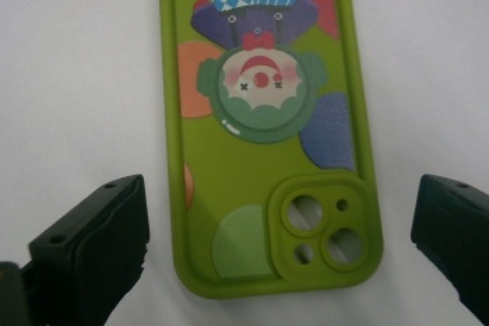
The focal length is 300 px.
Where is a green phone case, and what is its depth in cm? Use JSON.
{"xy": [274, 147], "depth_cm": 11.4}
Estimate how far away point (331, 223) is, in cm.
11.0
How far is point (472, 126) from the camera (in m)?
0.126
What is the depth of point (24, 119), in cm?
12.5
